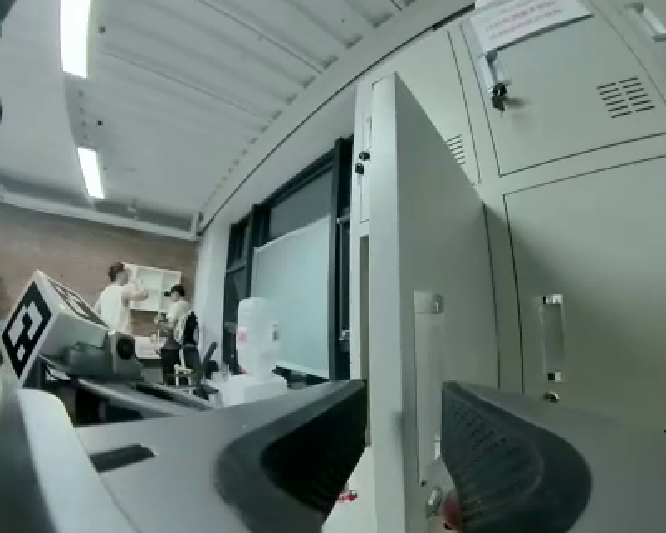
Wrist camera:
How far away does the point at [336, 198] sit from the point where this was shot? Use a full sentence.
The z-distance from the camera to the point at [336, 198] is 184 cm.

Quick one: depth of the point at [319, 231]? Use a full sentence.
The range from the camera to the point at [319, 231] is 212 cm.

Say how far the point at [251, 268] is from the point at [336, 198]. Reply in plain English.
Straight-line distance, the point at [251, 268] to the point at [336, 198]: 178 cm.

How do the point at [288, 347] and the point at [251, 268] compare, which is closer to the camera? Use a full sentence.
Of the point at [288, 347] and the point at [251, 268], the shallower in depth is the point at [288, 347].

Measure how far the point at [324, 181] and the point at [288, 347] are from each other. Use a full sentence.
The 3D distance between the point at [324, 181] and the point at [288, 347] comes to 155 cm.

